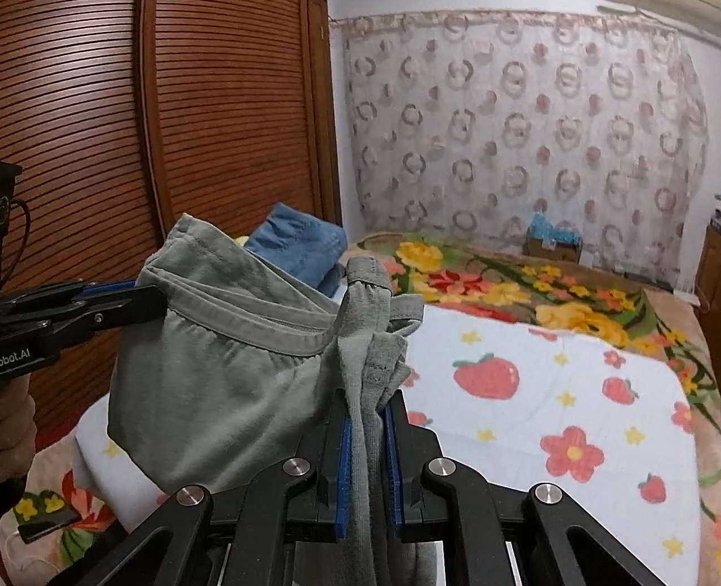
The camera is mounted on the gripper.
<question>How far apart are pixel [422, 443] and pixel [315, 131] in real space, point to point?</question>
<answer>My estimate is 1.399 meters.</answer>
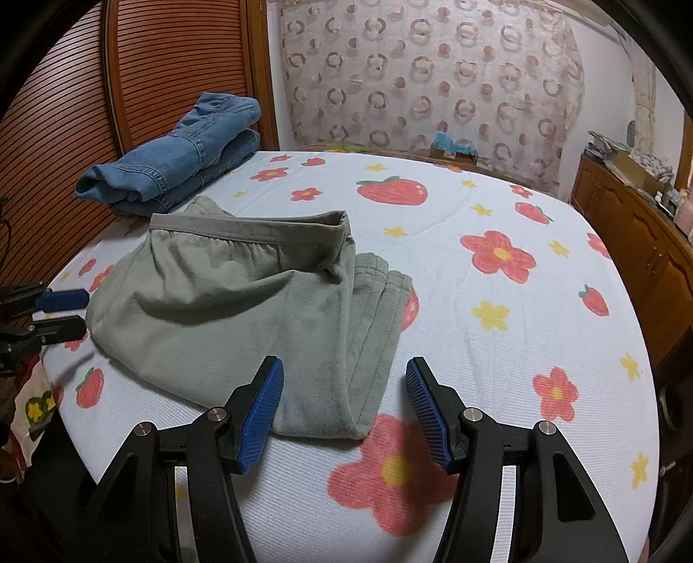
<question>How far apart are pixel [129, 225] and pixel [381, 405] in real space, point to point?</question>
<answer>My estimate is 0.392 meters.</answer>
